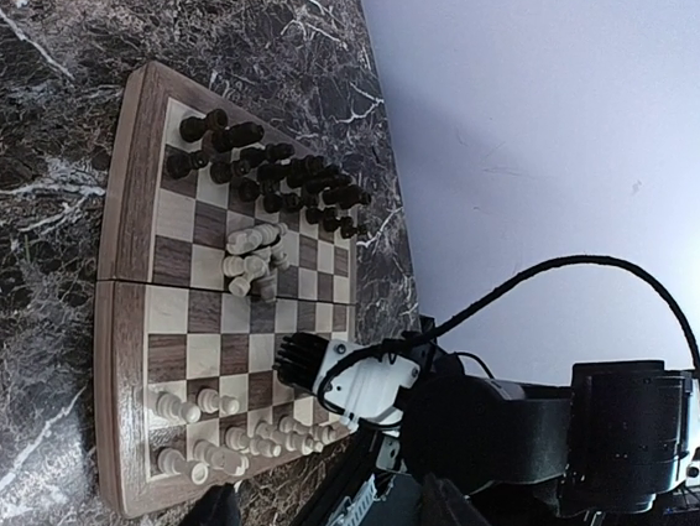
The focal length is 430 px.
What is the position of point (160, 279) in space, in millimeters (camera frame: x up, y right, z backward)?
(-9, -113, -235)

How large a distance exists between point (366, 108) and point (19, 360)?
53.5 centimetres

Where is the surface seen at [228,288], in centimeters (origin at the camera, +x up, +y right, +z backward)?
(-1.8, -8.5, -28.9)

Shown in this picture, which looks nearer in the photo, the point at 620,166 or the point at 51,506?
the point at 51,506

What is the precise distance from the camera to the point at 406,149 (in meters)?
0.727

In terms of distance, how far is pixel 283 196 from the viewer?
323mm

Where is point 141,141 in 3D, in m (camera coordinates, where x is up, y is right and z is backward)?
(0.073, -0.123, -0.225)

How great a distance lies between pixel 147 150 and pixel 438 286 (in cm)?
63.5

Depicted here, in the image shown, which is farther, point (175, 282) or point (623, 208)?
point (623, 208)

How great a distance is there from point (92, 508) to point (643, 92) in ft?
2.697

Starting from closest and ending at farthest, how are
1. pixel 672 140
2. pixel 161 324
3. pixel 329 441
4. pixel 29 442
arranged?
pixel 29 442, pixel 161 324, pixel 329 441, pixel 672 140

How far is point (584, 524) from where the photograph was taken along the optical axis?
662 millimetres

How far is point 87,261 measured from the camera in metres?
0.215

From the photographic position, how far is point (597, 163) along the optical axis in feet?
1.959

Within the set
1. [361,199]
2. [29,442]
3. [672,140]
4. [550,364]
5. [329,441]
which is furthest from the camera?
[550,364]

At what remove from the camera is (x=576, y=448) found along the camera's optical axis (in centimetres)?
19.6

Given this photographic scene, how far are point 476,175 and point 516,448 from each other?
1.965ft

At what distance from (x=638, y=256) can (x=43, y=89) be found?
79.3 cm

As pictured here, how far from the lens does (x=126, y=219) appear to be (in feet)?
0.705

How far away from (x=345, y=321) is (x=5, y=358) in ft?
1.064

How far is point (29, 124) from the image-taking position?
7.06 inches

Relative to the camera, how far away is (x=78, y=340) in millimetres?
206

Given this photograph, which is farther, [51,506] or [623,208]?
[623,208]
